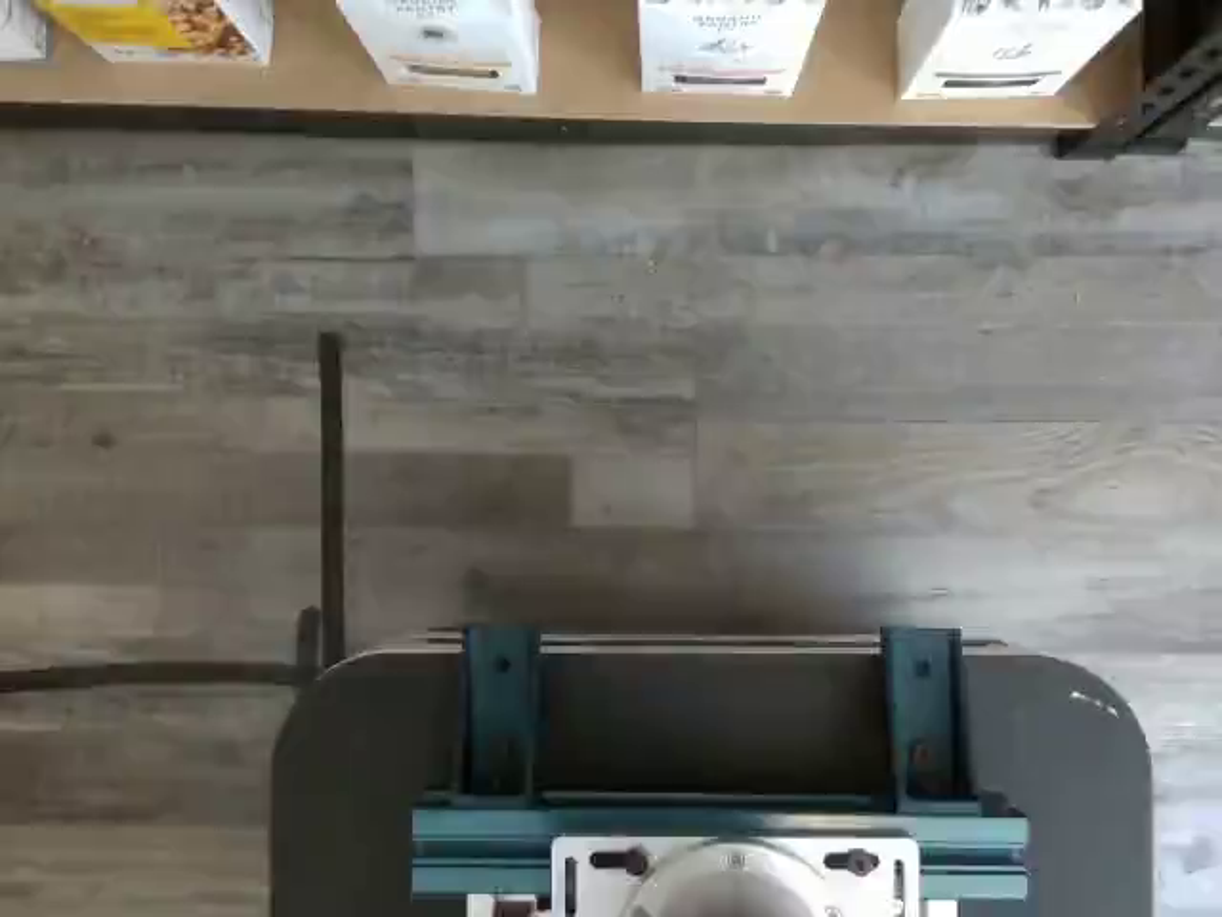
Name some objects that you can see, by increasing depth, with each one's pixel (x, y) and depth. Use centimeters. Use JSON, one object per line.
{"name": "white cardboard box", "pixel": [946, 48], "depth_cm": 80.6}
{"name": "white cardboard box", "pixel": [701, 46], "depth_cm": 81.5}
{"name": "white cardboard box", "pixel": [464, 44], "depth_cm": 83.0}

